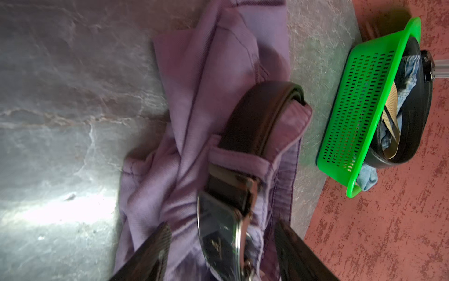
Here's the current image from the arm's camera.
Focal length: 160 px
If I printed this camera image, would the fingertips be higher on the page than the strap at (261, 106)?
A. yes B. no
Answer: B.
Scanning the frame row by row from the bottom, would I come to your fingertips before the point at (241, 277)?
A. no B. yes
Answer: A.
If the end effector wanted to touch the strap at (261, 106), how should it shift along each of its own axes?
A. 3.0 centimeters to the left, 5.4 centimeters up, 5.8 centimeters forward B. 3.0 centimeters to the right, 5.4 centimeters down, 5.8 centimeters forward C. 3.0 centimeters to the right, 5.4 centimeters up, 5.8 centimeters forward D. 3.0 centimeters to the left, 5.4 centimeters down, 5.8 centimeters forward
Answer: C.
